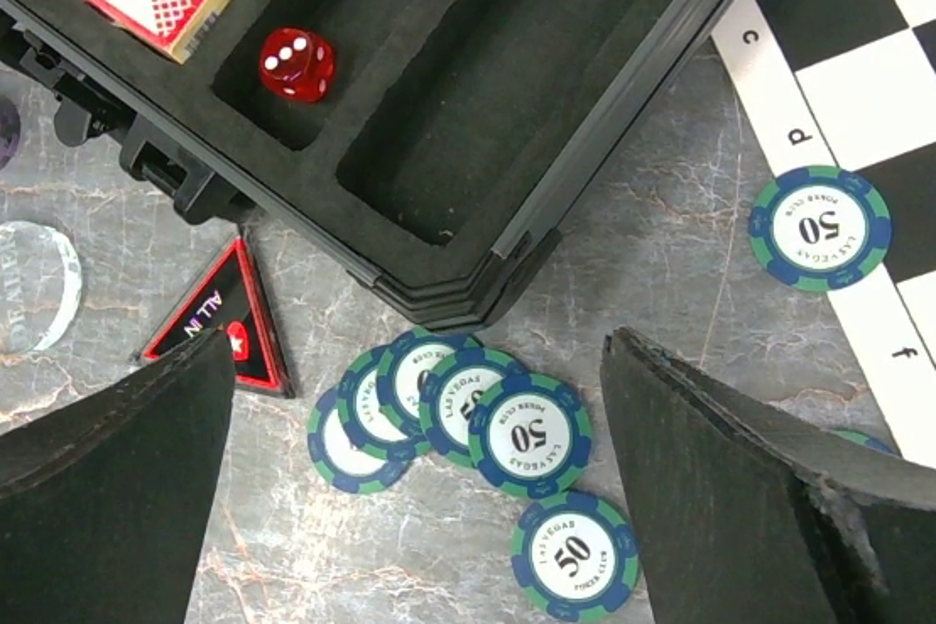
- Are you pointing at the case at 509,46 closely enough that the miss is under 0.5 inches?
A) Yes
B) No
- B)
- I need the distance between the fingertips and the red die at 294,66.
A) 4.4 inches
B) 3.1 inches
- A)
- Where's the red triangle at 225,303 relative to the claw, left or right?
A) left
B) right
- A)
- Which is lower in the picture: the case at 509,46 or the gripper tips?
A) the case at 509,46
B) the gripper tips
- B)
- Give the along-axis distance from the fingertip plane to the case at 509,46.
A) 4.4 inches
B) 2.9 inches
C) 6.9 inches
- A)
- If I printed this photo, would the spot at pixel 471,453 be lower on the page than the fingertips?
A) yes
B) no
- A)
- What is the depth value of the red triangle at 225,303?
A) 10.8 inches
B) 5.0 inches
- A)
